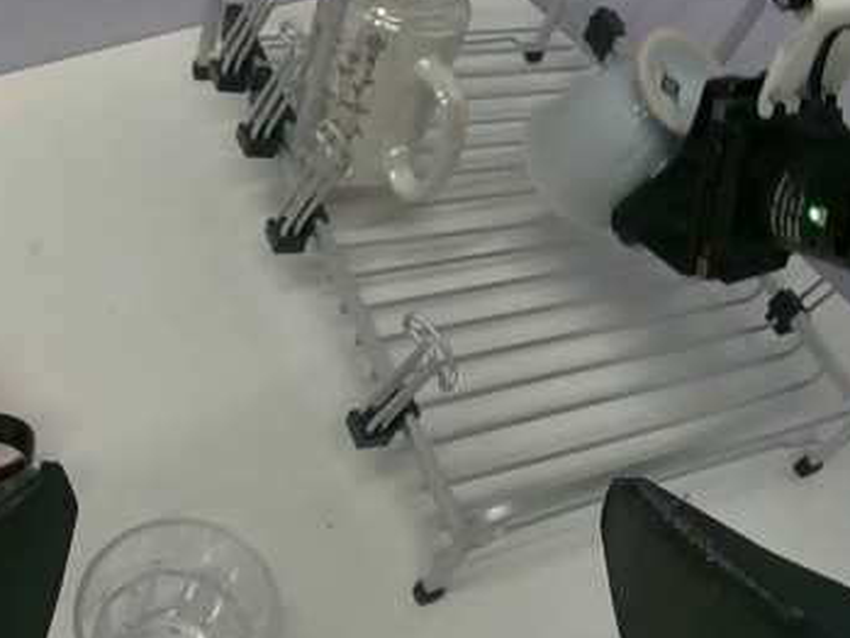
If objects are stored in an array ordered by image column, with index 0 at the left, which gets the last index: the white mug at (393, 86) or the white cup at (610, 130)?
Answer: the white cup
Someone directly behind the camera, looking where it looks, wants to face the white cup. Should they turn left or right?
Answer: right
